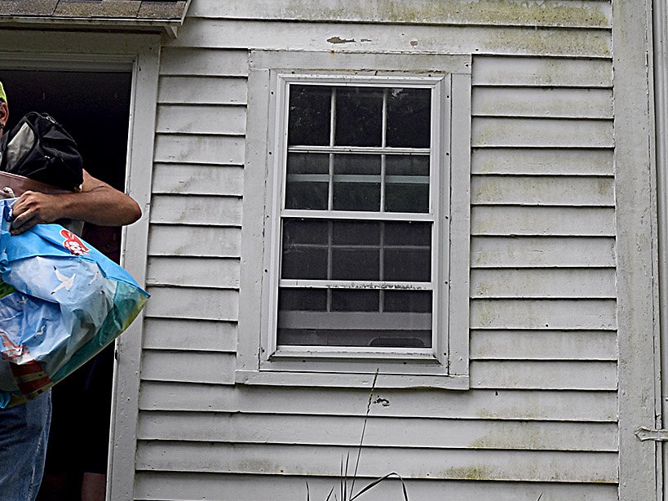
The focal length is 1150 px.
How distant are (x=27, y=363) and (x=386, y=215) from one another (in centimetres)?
187

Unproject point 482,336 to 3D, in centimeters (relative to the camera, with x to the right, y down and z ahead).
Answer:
(61, 35, 468)

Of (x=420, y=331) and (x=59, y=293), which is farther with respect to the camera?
(x=420, y=331)

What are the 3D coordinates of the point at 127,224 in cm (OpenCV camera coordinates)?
(-75, -10, 426)

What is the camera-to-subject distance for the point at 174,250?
4752mm

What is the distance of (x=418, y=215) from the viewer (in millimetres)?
4756

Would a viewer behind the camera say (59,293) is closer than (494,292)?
Yes

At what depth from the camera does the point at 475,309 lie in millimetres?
4699

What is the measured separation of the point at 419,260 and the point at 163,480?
1.35 metres

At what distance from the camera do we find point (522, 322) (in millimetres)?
4690

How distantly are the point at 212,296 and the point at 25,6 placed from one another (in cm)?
138

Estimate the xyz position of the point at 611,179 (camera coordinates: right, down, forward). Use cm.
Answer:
(116, -29, 475)

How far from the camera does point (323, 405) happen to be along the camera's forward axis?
466cm

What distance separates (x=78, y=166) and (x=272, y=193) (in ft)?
4.44

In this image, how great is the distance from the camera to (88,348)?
11.6 ft

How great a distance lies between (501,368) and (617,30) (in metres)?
1.52

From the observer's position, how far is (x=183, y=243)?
4757mm

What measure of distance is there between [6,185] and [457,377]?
1.98m

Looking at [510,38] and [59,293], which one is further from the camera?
[510,38]

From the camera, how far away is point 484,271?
4.72m

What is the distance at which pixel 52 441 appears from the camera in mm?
6506
